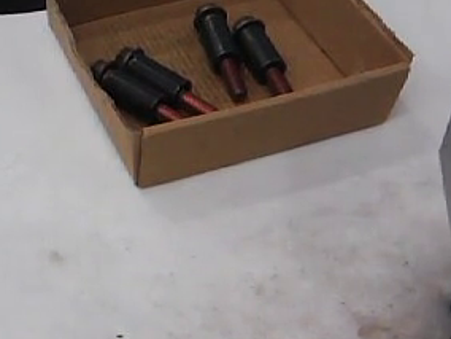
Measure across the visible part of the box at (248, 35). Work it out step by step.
True size ≈ 16.8 cm
Edges: (79, 81), (366, 4)
Size in pixels = √((366 − 79)² + (81 − 4)²) = 297 px
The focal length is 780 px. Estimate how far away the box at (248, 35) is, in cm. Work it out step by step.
Depth = focal length × true size ÷ size in pixels = 780 × 16.8 ÷ 297 = 44.1 cm
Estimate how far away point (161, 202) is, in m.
0.397
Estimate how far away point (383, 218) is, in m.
0.394
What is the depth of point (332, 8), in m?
0.462
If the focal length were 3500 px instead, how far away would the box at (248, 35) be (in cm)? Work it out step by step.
Depth = focal length × true size ÷ size in pixels = 3500 × 16.8 ÷ 297 = 198.0 cm
